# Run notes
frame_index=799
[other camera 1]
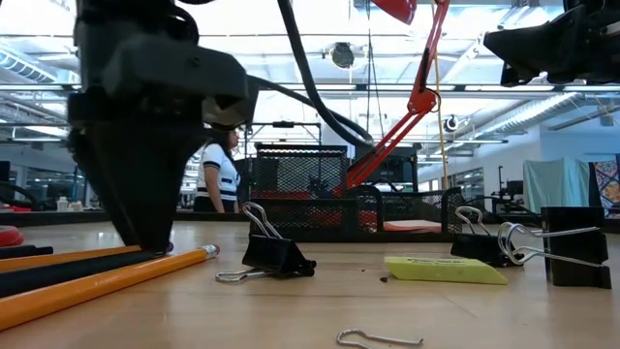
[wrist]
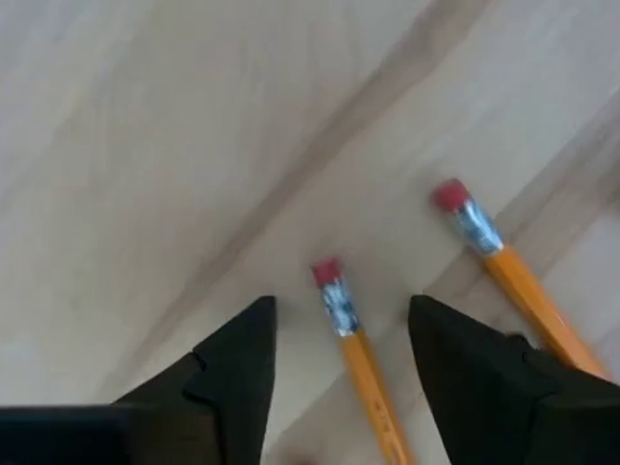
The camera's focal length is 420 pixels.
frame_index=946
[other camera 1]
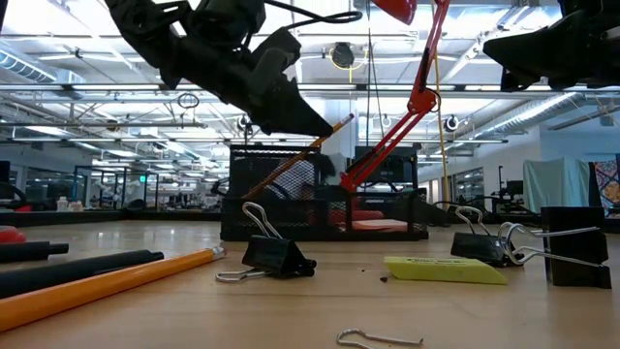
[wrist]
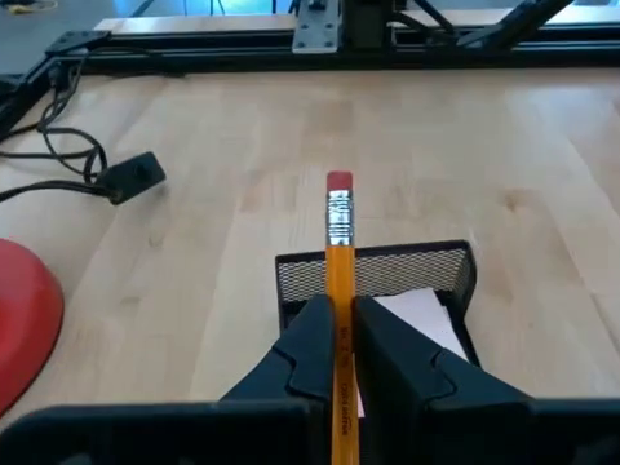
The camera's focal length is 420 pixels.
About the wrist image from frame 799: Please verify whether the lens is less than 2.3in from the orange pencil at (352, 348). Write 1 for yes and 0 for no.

0

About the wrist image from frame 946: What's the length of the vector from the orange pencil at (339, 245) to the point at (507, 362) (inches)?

roughly 6.6in

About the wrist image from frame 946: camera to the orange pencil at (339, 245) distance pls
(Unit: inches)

roughly 4.3in

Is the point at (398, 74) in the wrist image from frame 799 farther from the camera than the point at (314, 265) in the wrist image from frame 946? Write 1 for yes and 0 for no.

0

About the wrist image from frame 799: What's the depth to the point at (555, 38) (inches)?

roughly 4.0in

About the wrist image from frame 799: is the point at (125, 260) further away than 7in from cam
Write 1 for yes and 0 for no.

0

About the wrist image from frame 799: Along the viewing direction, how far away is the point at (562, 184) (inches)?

roughly 4.3in

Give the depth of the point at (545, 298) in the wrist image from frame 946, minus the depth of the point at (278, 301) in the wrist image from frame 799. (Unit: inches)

5.7in

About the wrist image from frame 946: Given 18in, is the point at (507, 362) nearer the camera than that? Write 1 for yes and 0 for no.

1

